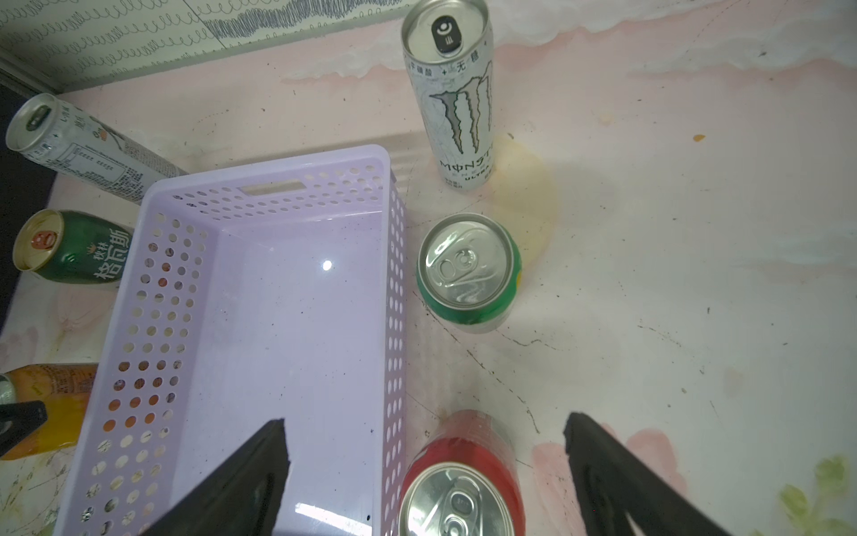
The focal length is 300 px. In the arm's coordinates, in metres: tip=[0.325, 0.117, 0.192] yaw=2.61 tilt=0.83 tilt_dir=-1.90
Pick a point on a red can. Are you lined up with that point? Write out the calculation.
Red can: pixel (462, 490)
Spot straight below the gripper: (469, 398)
Error right in the image ≈ 0.004 m
Error up in the image ≈ -0.032 m
Image right, in the arm's axes = (cos(yaw), sin(yaw)) = (cos(2.61), sin(2.61)) = (-0.862, 0.507)
Image up, in the arm's axes = (-sin(yaw), cos(yaw)) = (-0.507, -0.862)
Move = error right × image right + error up × image up = 0.004 × (-0.862, 0.507) + (-0.032) × (-0.507, -0.862) = (0.013, 0.030) m
Goal = tip + move = (0.325, 0.117) + (0.013, 0.030) = (0.338, 0.147) m
Length of the move = √(0.013² + 0.030²) = 0.033 m
Lined up (within 0.02 m)? 0.033 ≥ 0.02, so no
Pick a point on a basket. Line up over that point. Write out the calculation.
Basket: pixel (257, 322)
Spot straight below the gripper: (469, 398)
Error right in the image ≈ -0.223 m
Error up in the image ≈ 0.065 m
Image right, in the arm's axes = (cos(yaw), sin(yaw)) = (cos(2.61), sin(2.61)) = (-0.862, 0.507)
Image up, in the arm's axes = (-sin(yaw), cos(yaw)) = (-0.507, -0.862)
Move = error right × image right + error up × image up = -0.223 × (-0.862, 0.507) + 0.065 × (-0.507, -0.862) = (0.159, -0.169) m
Goal = tip + move = (0.325, 0.117) + (0.159, -0.169) = (0.484, -0.052) m
Length of the move = √(0.159² + (-0.169)²) = 0.232 m
Lined up before moving (within 0.02 m)? 0.232 ≥ 0.02, so no
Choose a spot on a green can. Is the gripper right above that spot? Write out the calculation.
Green can: pixel (468, 265)
Spot straight below the gripper: (469, 398)
Error right in the image ≈ 0.012 m
Error up in the image ≈ 0.072 m
Image right, in the arm's axes = (cos(yaw), sin(yaw)) = (cos(2.61), sin(2.61)) = (-0.862, 0.507)
Image up, in the arm's axes = (-sin(yaw), cos(yaw)) = (-0.507, -0.862)
Move = error right × image right + error up × image up = 0.012 × (-0.862, 0.507) + 0.072 × (-0.507, -0.862) = (-0.047, -0.056) m
Goal = tip + move = (0.325, 0.117) + (-0.047, -0.056) = (0.278, 0.061) m
Length of the move = √((-0.047)² + (-0.056)²) = 0.073 m
Lined up (within 0.02 m)? 0.073 ≥ 0.02, so no
